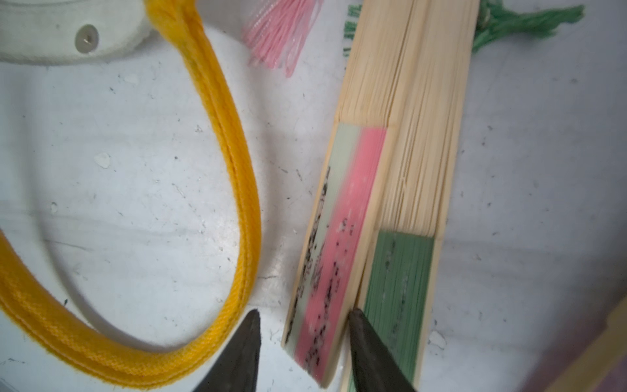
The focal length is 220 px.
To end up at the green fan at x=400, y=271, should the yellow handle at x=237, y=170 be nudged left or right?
right
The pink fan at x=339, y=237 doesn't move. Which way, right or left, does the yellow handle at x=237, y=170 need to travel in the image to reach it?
right
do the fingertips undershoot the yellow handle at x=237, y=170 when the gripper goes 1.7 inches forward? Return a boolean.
false
